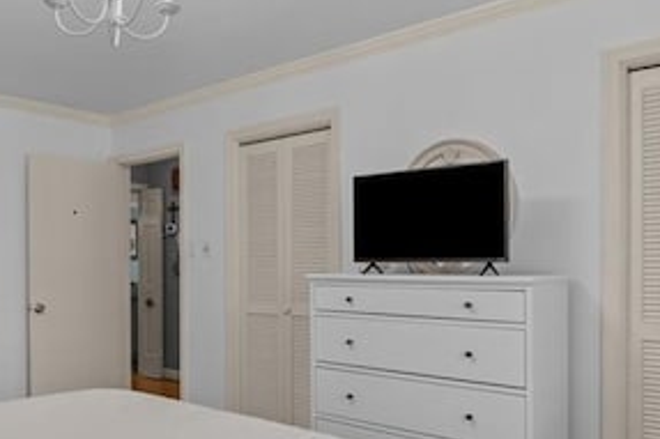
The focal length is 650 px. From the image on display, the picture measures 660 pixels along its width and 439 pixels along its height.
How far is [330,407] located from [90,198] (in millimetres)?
2593

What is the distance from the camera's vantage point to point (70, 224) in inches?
177

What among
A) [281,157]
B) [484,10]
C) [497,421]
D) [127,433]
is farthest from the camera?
[281,157]

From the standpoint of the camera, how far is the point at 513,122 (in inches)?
126

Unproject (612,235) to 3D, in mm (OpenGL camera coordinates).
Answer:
(1125, -75, -2918)

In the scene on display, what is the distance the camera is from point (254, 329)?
4.14 metres

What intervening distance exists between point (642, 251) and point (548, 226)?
0.37 m

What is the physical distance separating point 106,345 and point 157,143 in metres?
1.57

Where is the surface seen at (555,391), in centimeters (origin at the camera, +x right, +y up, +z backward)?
(89, -71, -282)

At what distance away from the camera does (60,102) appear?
441 cm

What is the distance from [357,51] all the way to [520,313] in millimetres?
1732

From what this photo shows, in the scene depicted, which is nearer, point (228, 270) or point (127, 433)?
point (127, 433)

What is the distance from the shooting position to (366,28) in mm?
3409

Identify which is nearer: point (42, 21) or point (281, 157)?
point (42, 21)

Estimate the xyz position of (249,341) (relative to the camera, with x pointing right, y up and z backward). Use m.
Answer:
(-0.54, -0.79, -4.15)

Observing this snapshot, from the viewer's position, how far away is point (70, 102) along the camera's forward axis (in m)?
4.42

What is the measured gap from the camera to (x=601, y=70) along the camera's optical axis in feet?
9.80

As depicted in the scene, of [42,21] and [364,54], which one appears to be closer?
[42,21]

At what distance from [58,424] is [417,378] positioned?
152 cm

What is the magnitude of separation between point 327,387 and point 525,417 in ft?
2.97

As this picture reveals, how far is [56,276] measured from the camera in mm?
4389

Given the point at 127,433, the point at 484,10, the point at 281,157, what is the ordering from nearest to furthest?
the point at 127,433
the point at 484,10
the point at 281,157

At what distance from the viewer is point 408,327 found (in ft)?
9.45
